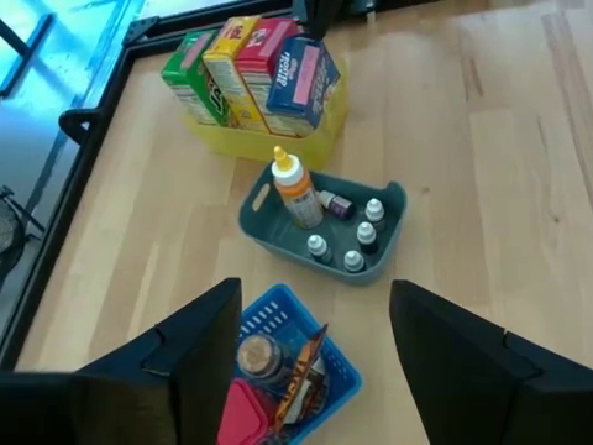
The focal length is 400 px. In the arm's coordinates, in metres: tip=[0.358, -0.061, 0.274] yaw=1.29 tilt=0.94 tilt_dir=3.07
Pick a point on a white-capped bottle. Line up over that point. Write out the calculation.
White-capped bottle: pixel (374, 209)
Going straight down, the gripper lands at: (378, 418)
Error right in the image ≈ 0.022 m
Error up in the image ≈ 0.178 m
Image right, in the arm's axes = (cos(yaw), sin(yaw)) = (cos(1.29), sin(1.29)) = (0.277, 0.961)
Image up, in the arm's axes = (-sin(yaw), cos(yaw)) = (-0.961, 0.277)
Move = error right × image right + error up × image up = 0.022 × (0.277, 0.961) + 0.178 × (-0.961, 0.277) = (-0.165, 0.070) m
Target = tip + move = (0.358, -0.061) + (-0.165, 0.070) = (0.193, 0.009) m
Distance to move = √((-0.165)² + 0.070²) = 0.179 m
Lined up before the move (within 0.02 m)? 0.179 ≥ 0.02, so no
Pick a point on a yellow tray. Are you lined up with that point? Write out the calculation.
Yellow tray: pixel (247, 144)
Going straight down, the gripper lands at: (378, 418)
Error right in the image ≈ -0.116 m
Error up in the image ≈ 0.305 m
Image right, in the arm's axes = (cos(yaw), sin(yaw)) = (cos(1.29), sin(1.29)) = (0.277, 0.961)
Image up, in the arm's axes = (-sin(yaw), cos(yaw)) = (-0.961, 0.277)
Move = error right × image right + error up × image up = -0.116 × (0.277, 0.961) + 0.305 × (-0.961, 0.277) = (-0.325, -0.027) m
Target = tip + move = (0.358, -0.061) + (-0.325, -0.027) = (0.033, -0.088) m
Distance to move = √((-0.325)² + (-0.027)²) = 0.326 m
Lined up (within 0.02 m)? 0.326 ≥ 0.02, so no
